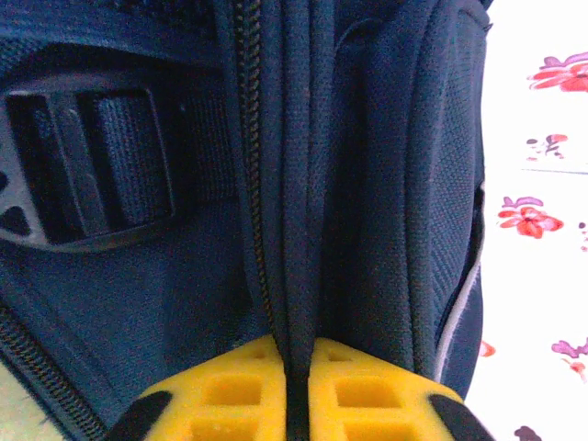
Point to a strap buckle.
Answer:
[83, 165]

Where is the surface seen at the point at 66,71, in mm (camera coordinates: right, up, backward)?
(-53, 35, -83)

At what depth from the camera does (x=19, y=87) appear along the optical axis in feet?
0.26

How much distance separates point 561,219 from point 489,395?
36.3cm

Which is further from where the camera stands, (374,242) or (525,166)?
(525,166)

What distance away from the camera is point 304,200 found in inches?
3.13

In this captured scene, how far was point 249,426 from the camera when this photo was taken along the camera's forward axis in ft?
0.20

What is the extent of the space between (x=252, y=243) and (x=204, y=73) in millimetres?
46

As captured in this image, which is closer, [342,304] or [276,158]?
[276,158]

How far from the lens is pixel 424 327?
0.302 feet

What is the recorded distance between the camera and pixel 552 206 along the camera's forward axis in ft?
2.30

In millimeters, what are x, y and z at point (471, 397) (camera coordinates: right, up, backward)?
(337, -335, -677)

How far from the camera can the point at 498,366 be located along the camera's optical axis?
673 millimetres

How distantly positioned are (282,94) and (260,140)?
0.035ft

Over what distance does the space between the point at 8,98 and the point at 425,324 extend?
11.2 cm

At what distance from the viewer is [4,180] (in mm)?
86

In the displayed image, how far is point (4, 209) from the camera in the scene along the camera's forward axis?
0.09 metres

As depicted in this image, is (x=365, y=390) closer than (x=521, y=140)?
Yes
